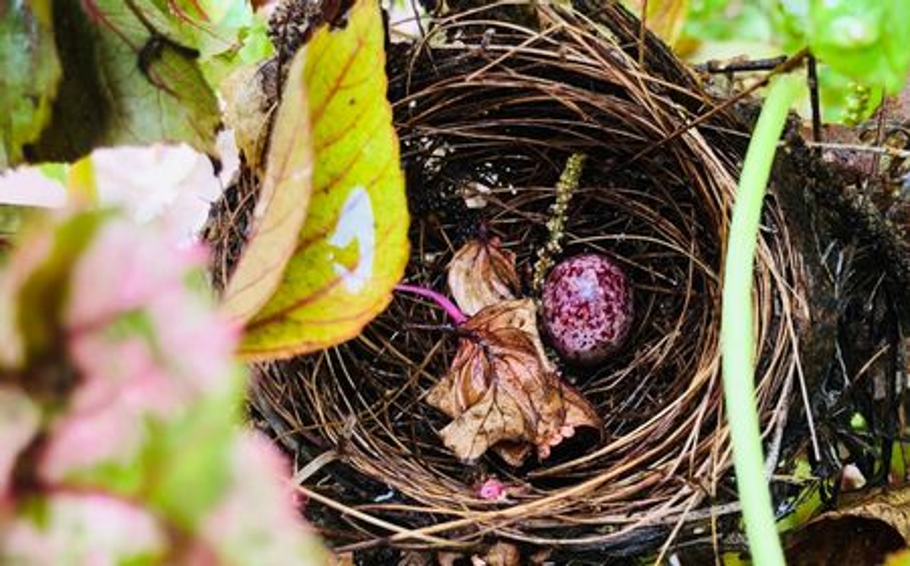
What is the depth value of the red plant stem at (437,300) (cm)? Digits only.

36

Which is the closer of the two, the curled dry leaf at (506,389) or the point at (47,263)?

point at (47,263)

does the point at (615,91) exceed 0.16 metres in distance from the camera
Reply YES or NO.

YES

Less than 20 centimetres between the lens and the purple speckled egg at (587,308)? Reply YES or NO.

NO

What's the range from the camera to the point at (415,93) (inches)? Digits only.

13

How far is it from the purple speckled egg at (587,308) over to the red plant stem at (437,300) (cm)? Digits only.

3

